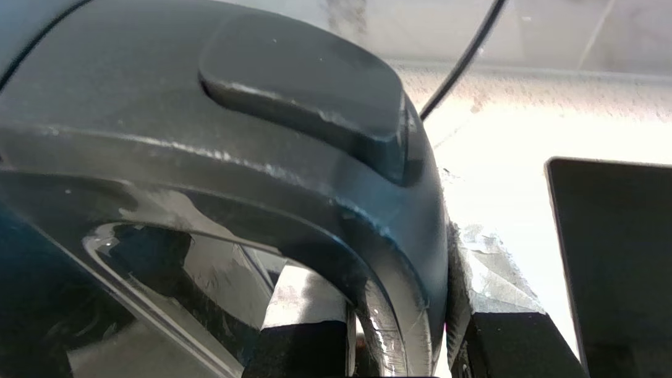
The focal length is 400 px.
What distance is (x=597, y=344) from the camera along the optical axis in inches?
10.86

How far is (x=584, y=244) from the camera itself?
322 mm

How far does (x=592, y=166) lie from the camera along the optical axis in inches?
14.11

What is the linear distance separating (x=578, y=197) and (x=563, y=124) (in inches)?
3.09

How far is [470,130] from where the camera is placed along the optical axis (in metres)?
0.388

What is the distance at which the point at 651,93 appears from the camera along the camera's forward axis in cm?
36.0

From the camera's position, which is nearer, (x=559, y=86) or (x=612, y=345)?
(x=612, y=345)

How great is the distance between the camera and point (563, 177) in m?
0.355

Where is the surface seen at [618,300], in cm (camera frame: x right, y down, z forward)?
(21.8, 8.6, 29.3)

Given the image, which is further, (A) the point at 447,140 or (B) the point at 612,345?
(A) the point at 447,140

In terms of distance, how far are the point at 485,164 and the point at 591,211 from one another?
99 mm

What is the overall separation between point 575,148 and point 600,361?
19.5 cm

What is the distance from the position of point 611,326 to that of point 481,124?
0.677 ft

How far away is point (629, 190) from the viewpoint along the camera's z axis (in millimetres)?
345

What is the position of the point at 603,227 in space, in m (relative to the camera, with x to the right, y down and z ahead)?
(0.229, 0.033, 0.329)

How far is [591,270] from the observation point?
0.309 meters

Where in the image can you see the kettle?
[144, 101]
